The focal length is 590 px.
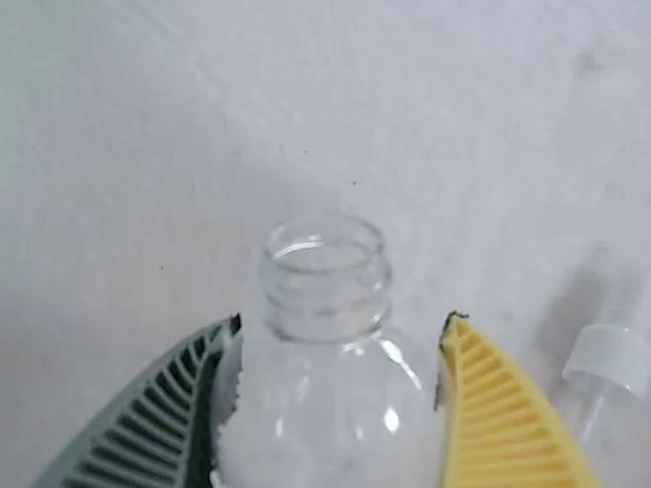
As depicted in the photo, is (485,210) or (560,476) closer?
(560,476)

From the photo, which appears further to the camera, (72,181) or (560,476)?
(72,181)

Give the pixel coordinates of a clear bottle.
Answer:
(322, 274)

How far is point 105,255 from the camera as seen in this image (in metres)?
0.175

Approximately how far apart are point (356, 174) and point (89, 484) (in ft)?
0.457

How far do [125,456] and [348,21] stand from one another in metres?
0.166

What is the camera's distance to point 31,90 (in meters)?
0.179

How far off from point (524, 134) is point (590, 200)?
33mm

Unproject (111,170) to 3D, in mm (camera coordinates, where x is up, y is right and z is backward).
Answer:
(23, -66, -180)

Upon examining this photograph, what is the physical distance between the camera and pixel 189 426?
0.308 feet

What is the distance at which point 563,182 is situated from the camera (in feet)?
0.710

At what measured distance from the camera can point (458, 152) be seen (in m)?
0.211

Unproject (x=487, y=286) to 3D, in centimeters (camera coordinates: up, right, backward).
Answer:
(-1.4, 5.5, -20.2)

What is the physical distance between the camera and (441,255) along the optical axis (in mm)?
201

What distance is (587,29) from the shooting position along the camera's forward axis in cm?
23.4

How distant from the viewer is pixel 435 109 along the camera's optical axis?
0.696ft

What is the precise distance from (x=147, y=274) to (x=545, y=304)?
131 millimetres
